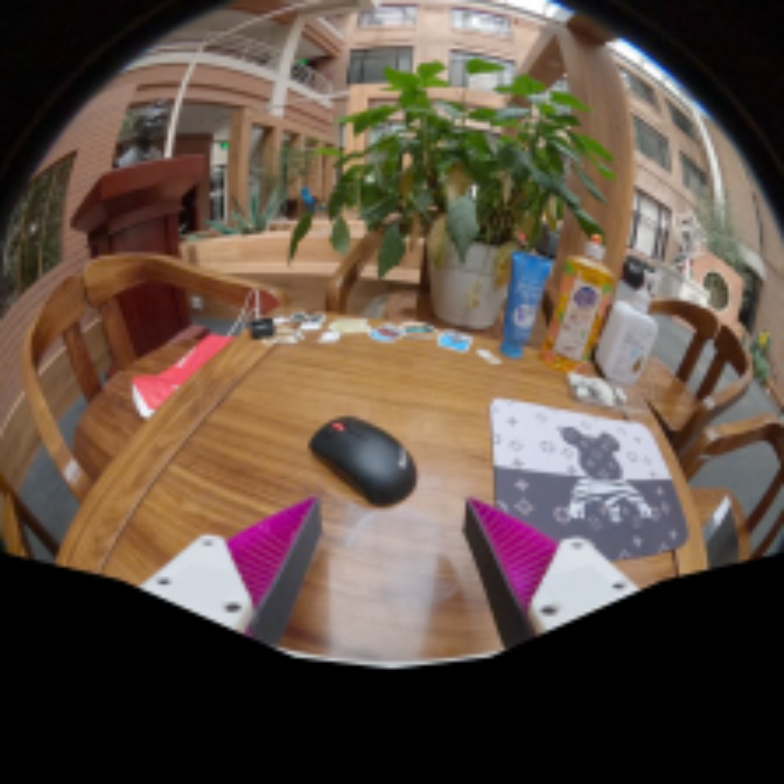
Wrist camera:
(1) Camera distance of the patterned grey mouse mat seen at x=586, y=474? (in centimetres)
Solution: 26.1 centimetres.
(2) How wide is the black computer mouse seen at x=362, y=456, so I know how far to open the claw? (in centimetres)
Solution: 5.2 centimetres.
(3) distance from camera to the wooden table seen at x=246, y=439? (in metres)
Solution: 0.274 metres.
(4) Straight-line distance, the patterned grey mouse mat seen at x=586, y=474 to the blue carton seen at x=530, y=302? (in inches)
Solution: 10.0 inches.
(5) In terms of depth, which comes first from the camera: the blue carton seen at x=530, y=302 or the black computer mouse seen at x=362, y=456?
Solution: The black computer mouse.
